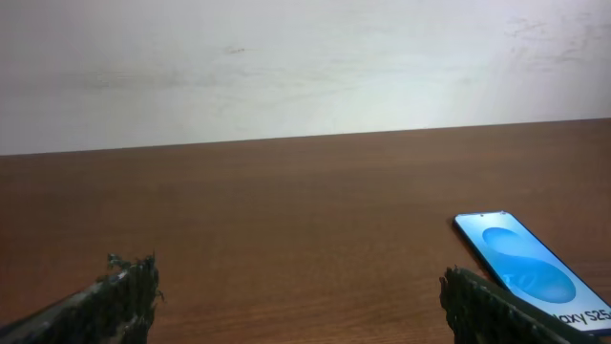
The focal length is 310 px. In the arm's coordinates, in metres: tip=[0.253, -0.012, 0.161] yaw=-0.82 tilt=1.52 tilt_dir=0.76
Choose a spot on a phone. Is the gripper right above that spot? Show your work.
Phone: pixel (527, 268)
Spot straight below the gripper: below the image
Error right in the image ≈ 0.218 m
Error up in the image ≈ 0.160 m
Image right, in the arm's axes = (cos(yaw), sin(yaw)) = (cos(-0.82), sin(-0.82)) = (0.682, -0.731)
Image up, in the arm's axes = (-sin(yaw), cos(yaw)) = (0.731, 0.682)
Move = error right × image right + error up × image up = 0.218 × (0.682, -0.731) + 0.160 × (0.731, 0.682) = (0.266, -0.050) m
Goal = tip + move = (0.253, -0.012) + (0.266, -0.050) = (0.519, -0.062) m
Distance to move = √(0.266² + (-0.050)²) = 0.271 m
Lined up (within 0.02 m)? 0.271 ≥ 0.02, so no
